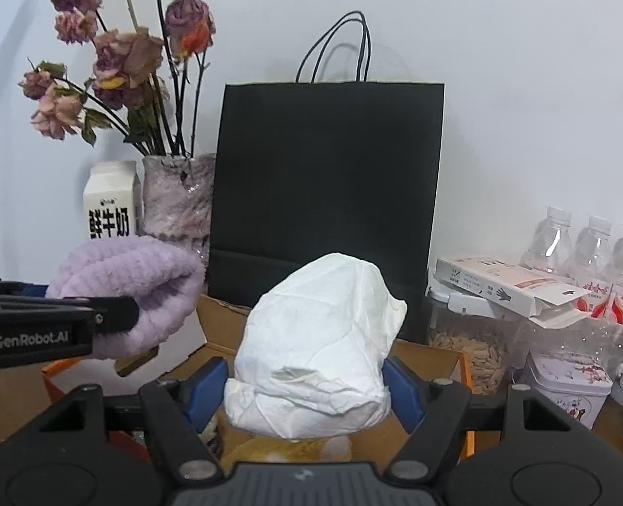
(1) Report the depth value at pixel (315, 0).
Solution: 421 millimeters
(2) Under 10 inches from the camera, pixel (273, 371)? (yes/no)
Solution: yes
